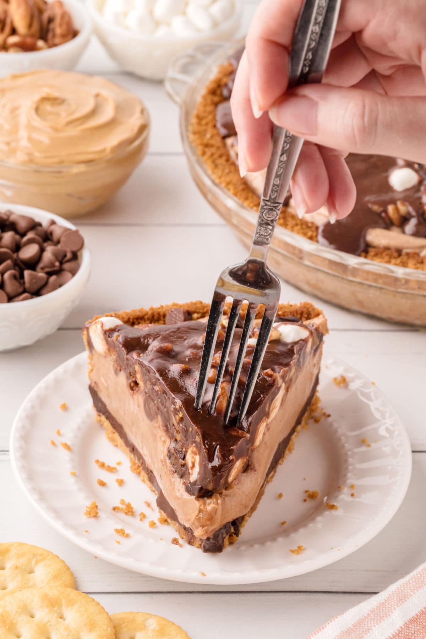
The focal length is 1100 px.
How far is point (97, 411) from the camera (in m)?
0.475
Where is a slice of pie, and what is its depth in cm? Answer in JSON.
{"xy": [192, 437], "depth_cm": 40.2}
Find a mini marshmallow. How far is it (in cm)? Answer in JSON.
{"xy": [99, 333], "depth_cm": 45.2}
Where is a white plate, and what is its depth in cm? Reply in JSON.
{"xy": [263, 531], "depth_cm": 42.6}
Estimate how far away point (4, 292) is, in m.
0.491
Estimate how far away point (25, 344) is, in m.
0.511
